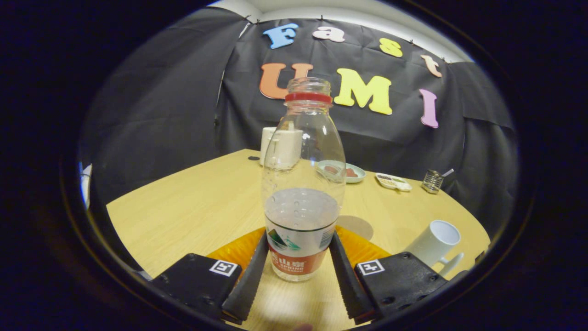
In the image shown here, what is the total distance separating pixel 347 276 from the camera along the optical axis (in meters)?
0.065

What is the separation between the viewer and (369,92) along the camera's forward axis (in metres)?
0.649

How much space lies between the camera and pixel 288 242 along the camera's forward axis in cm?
10.2

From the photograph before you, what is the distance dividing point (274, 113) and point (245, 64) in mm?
465

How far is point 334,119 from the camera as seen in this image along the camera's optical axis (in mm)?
707

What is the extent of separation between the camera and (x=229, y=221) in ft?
0.795

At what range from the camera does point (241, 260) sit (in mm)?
83

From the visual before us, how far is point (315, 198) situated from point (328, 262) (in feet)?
0.546

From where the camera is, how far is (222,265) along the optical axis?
64 millimetres

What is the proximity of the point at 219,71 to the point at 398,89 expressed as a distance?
3.584ft

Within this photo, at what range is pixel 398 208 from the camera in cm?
34.1

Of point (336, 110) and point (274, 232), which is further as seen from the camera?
point (336, 110)

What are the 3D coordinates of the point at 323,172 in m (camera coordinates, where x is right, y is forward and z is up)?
(0.015, 0.090, -0.001)

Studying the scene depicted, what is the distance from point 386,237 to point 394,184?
0.320 meters

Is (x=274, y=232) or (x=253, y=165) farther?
(x=253, y=165)

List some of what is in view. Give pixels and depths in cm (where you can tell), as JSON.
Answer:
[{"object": "bottle", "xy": [302, 184], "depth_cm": 9.0}, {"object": "white cup", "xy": [436, 243]}]

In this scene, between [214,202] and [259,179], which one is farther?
[259,179]

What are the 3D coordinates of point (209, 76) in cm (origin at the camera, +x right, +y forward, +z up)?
(-52.8, 58.9, 64.6)
